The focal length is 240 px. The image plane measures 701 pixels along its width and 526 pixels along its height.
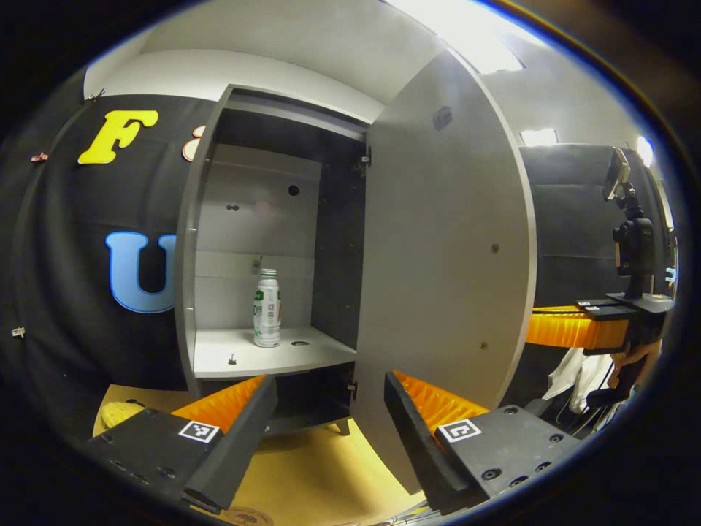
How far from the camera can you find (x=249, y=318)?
2.074 ft

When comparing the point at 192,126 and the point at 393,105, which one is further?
the point at 192,126

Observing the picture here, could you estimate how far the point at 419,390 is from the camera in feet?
0.382

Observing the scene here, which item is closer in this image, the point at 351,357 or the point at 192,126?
the point at 351,357

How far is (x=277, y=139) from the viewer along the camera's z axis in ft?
1.772

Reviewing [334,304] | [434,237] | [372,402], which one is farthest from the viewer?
[334,304]

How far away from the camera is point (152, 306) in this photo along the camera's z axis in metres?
0.575

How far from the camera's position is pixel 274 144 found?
576 millimetres

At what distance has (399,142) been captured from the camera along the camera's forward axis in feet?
1.372

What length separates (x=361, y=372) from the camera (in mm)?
481

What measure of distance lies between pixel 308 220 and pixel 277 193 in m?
0.143

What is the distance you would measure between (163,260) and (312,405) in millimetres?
713

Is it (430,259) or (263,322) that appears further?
(263,322)

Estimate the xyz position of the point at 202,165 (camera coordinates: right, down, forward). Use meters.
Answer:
(-0.252, -0.196, 0.313)

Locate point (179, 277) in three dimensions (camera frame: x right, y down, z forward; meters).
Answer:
(-0.261, 0.026, 0.287)

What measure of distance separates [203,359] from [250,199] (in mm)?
514

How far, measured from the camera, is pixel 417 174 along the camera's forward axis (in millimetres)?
385

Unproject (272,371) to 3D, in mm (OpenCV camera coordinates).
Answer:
(-148, 241, 392)

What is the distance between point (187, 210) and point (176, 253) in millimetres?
79

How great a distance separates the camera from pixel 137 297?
539 mm

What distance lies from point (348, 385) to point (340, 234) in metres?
0.449

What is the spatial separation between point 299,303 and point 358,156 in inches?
20.68

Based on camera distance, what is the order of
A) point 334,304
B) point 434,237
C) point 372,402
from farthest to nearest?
point 334,304, point 372,402, point 434,237
